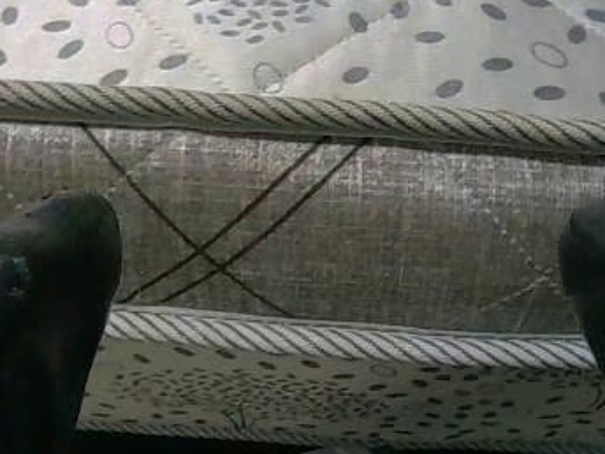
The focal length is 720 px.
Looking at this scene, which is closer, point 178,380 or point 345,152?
point 345,152

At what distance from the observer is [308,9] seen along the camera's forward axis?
0.217 metres

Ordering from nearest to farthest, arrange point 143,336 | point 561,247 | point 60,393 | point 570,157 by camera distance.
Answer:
1. point 60,393
2. point 561,247
3. point 570,157
4. point 143,336

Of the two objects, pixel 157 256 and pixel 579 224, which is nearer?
pixel 579 224

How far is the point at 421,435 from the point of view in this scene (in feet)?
1.079

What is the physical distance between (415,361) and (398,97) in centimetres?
7.9

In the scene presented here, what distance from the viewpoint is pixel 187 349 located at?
0.245 m

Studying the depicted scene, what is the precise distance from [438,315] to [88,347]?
141mm

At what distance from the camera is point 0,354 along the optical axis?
0.210 feet

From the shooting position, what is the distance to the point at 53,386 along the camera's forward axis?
0.078m

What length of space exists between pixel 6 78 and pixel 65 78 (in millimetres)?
18

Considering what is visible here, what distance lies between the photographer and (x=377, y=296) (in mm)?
210

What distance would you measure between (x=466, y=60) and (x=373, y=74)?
0.028m

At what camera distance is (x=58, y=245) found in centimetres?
7.9

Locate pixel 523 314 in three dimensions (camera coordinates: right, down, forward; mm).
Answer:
(64, 25, 211)

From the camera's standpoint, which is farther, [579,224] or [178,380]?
[178,380]

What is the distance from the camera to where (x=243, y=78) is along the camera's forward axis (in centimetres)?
20.3

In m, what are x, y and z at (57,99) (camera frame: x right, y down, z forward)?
(-0.068, -0.035, 0.197)

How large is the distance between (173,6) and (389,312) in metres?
0.114

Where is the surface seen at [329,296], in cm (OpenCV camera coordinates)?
(0.8, 2.0, 21.1)

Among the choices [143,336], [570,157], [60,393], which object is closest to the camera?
[60,393]

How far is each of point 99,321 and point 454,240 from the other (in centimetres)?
12.2

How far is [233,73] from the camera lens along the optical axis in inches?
8.01
